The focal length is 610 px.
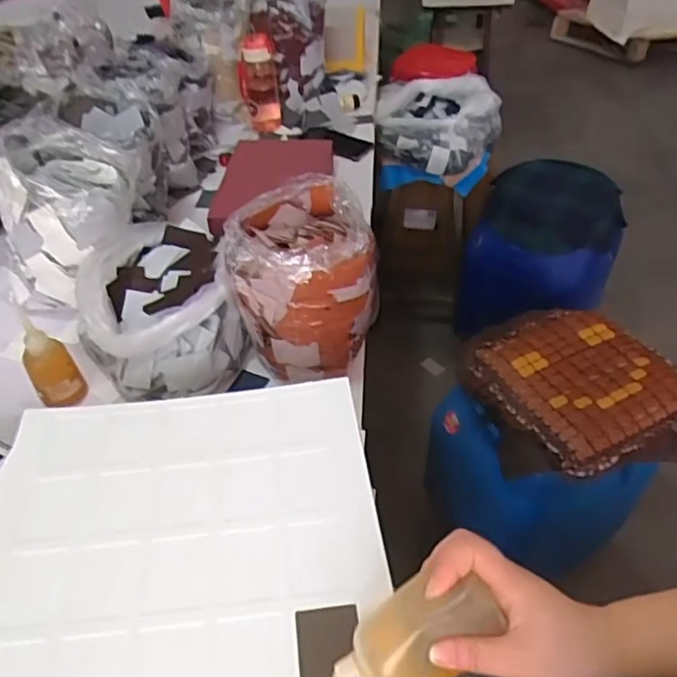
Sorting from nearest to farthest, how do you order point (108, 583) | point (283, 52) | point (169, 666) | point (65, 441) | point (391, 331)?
point (169, 666) → point (108, 583) → point (65, 441) → point (283, 52) → point (391, 331)

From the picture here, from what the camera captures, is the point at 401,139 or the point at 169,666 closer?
the point at 169,666

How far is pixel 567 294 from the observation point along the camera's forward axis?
5.349 ft

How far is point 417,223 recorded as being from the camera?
2.002m

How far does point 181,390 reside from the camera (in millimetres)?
830

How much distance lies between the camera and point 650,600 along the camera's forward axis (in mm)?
393

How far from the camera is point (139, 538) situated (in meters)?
0.531

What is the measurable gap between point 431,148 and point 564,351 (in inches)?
25.43

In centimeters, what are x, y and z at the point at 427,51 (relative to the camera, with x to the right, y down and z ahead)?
(34.5, -111.6, 240.3)

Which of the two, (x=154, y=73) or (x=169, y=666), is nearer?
(x=169, y=666)

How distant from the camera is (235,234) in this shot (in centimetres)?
78.1

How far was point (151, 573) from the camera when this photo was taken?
503 millimetres

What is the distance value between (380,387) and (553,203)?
68.5cm

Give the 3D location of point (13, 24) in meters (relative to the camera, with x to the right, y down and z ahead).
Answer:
(-0.938, -0.907, 1.747)

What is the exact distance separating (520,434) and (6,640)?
2.584 feet

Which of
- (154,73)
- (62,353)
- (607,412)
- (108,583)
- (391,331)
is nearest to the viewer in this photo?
(108,583)

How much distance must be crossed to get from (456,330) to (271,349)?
1157 millimetres

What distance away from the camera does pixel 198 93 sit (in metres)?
1.380

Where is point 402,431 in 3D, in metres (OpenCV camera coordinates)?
(0.186, 0.270, 1.767)

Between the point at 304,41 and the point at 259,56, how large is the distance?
14.0 centimetres

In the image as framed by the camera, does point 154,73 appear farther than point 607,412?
Yes

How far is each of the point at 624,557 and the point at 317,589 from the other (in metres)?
1.208

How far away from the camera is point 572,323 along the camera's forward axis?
45.13 inches
